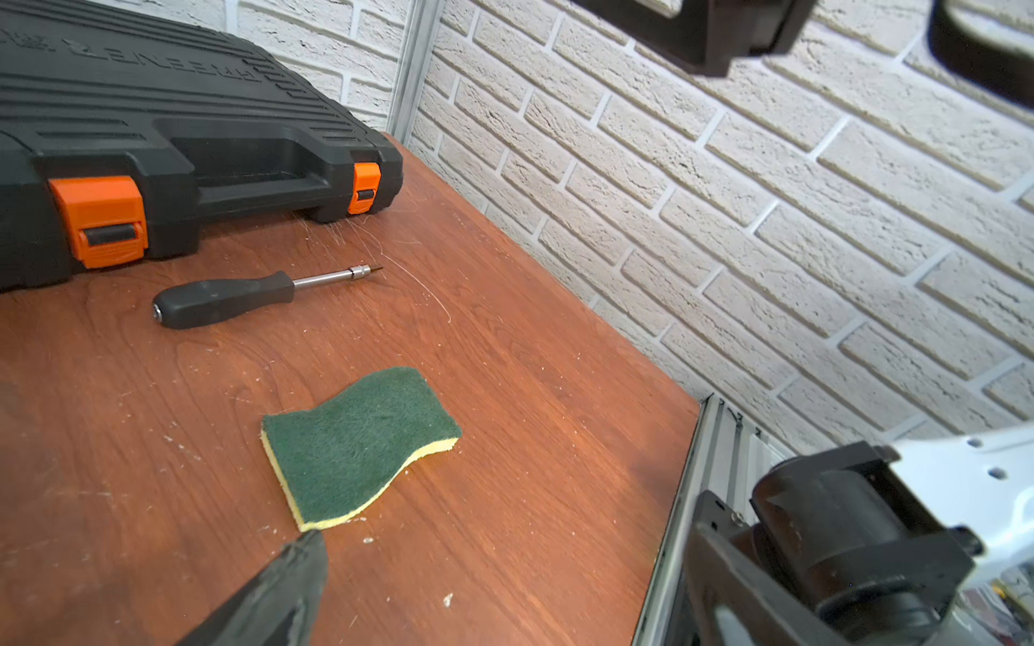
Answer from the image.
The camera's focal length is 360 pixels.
Toward the black tool case located at x=156, y=102, the green-topped sponge located at x=339, y=449 must move in the image in this vertical direction: up.
Carrying the black tool case located at x=156, y=102 to the green-topped sponge located at x=339, y=449 means a horizontal move to the right in the frame.
